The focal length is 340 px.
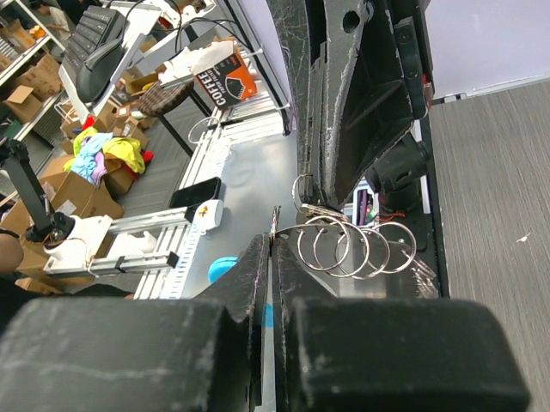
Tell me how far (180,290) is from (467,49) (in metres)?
0.73

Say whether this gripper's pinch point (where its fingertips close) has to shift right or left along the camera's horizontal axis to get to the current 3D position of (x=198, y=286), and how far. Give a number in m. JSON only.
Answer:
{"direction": "left", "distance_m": 0.149}

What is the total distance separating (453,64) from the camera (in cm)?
66.6

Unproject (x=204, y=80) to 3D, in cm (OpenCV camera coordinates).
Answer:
(-20.3, -35.7, 95.3)

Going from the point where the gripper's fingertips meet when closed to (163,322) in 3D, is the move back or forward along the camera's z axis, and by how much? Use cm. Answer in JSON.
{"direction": "back", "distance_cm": 11.6}

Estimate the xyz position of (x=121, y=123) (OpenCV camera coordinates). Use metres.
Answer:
(-1.346, -0.718, 2.910)

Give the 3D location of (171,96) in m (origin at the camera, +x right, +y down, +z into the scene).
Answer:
(-0.512, -0.534, 1.638)

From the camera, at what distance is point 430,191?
563mm

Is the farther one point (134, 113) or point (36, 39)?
point (36, 39)

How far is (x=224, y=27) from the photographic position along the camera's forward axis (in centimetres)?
65.8

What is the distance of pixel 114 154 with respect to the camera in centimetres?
245.3

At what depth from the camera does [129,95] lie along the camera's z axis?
11.289 ft

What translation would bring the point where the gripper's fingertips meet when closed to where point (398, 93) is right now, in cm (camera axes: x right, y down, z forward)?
(6.5, -7.5, 2.2)

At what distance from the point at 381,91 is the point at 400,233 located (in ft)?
1.33

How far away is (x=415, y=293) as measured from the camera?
0.46m

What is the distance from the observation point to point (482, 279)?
17.67 inches

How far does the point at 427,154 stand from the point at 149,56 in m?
0.52

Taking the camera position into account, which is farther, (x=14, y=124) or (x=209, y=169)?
(x=14, y=124)

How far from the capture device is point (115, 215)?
2.38 meters

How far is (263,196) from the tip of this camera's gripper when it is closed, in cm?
57.5

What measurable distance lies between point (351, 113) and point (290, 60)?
3.9 cm

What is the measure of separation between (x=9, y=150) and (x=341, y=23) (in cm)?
94.1

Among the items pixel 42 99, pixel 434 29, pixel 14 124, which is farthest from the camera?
pixel 42 99

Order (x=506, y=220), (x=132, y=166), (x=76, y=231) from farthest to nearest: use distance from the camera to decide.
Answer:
(x=132, y=166)
(x=76, y=231)
(x=506, y=220)

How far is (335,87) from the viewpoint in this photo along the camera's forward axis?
0.470ft

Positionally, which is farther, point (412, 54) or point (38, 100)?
point (38, 100)

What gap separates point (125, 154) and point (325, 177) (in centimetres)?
264.9
